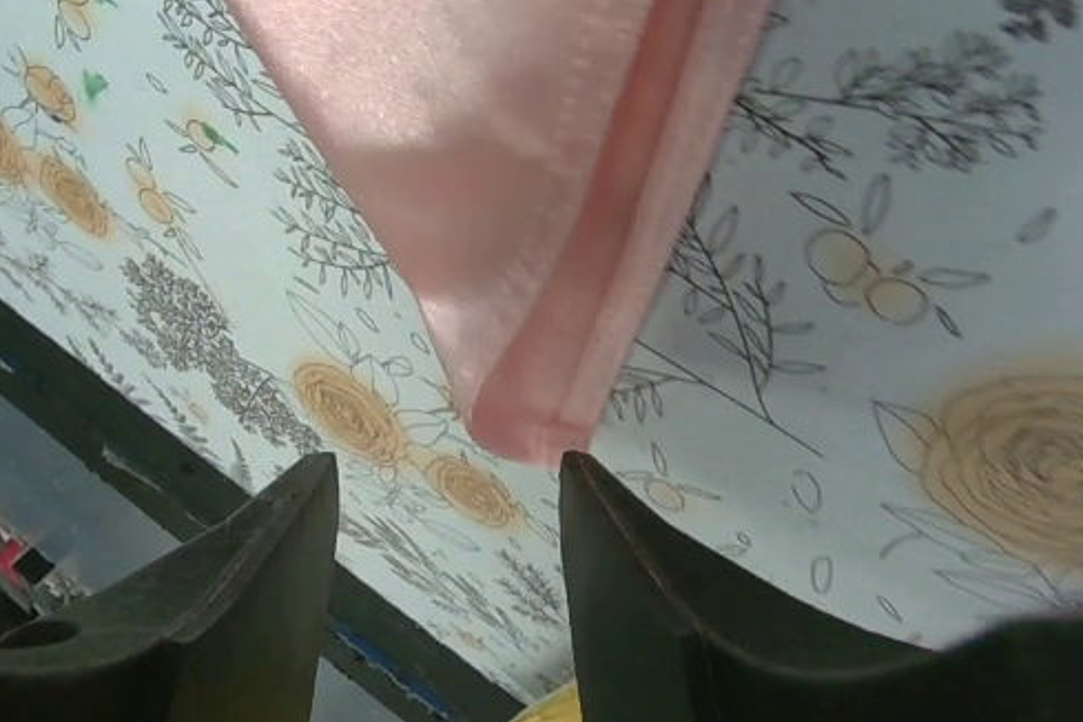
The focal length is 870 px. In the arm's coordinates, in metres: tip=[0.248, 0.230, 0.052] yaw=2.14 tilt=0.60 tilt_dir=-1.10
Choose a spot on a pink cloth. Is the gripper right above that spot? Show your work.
Pink cloth: at (506, 14)
Spot straight below the gripper: (555, 340)
Error right in the picture ~ -0.013 m
Error up in the picture ~ 0.063 m
Picture right, in the arm's axes = (cos(yaw), sin(yaw)) = (cos(2.14), sin(2.14)) = (-0.539, 0.842)
Picture up, in the arm's axes = (-sin(yaw), cos(yaw)) = (-0.842, -0.539)
Move = error right * picture right + error up * picture up = -0.013 * (-0.539, 0.842) + 0.063 * (-0.842, -0.539) = (-0.046, -0.045) m
New position = tip + move = (0.248, 0.230) + (-0.046, -0.045) = (0.202, 0.185) m
Distance to move = sqrt((-0.046)**2 + (-0.045)**2) = 0.064 m
Lined up (within 0.02 m)? 0.064 >= 0.02, so no
